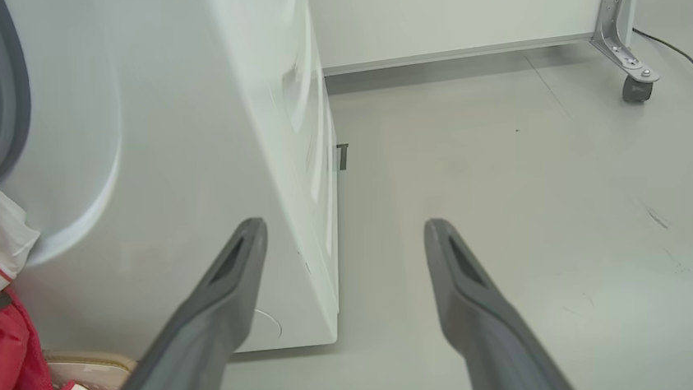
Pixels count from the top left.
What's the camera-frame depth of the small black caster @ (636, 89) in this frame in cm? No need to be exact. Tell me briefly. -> Estimated at 71 centimetres.
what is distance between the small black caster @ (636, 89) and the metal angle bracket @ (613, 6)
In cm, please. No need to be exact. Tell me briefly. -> Close to 18 centimetres.
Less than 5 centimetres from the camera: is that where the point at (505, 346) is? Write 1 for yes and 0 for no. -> 0
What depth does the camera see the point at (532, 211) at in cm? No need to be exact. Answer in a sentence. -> It's roughly 58 centimetres from the lens.
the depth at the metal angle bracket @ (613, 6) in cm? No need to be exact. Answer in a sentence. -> The camera is 78 centimetres from the metal angle bracket @ (613, 6).
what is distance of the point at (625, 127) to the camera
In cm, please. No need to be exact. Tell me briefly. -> Estimated at 69 centimetres.
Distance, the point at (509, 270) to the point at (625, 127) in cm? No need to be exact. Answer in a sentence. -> It comes to 37 centimetres.
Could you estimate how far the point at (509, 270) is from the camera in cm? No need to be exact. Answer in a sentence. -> It's roughly 51 centimetres from the lens.
